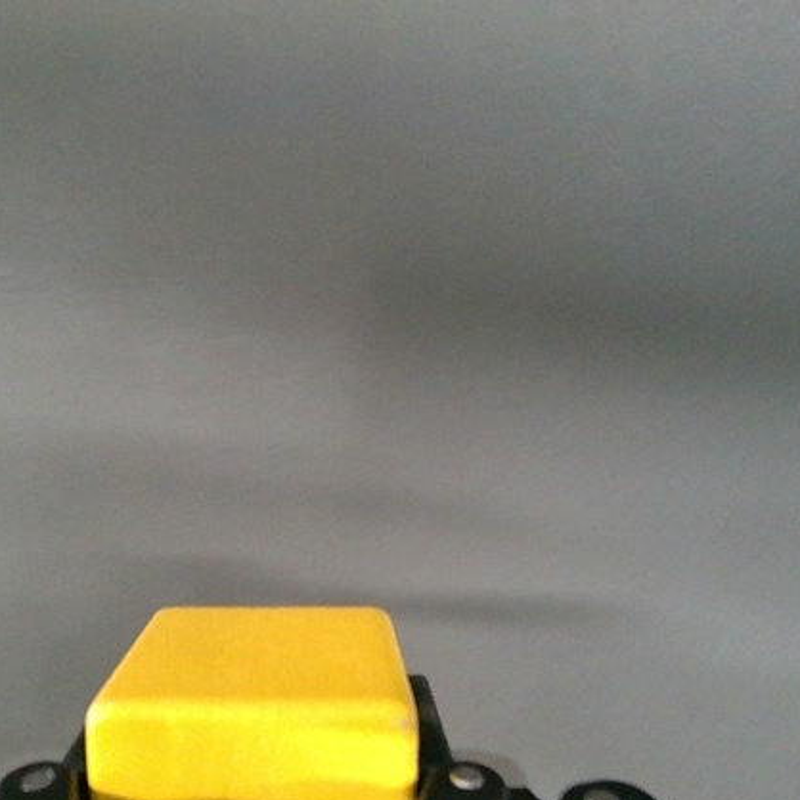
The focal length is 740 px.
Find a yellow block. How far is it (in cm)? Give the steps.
Position in the image: (253, 732)
Edge pixels: (87, 763), (416, 763)
Apparent size = 416 − 87 = 329 px
Real size ≈ 4.8 cm
Distance from the camera = focal length × real size ÷ apparent size = 740 × 4.8 ÷ 329 = 10.8 cm
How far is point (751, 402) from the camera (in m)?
0.237
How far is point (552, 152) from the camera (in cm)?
23.4
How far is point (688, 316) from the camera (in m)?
0.236
